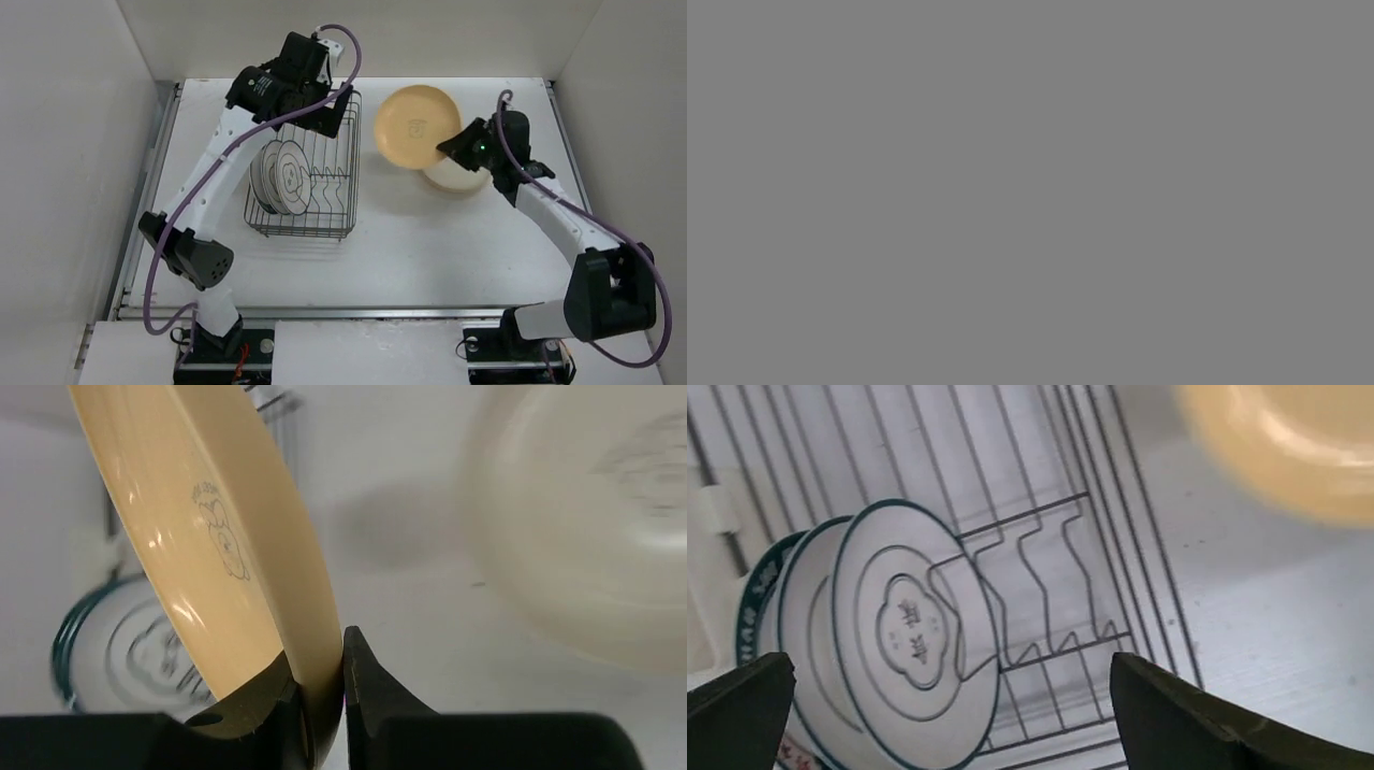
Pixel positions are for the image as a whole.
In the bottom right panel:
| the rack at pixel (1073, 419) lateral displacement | Right 9 centimetres |
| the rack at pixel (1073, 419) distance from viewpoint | 40 centimetres |
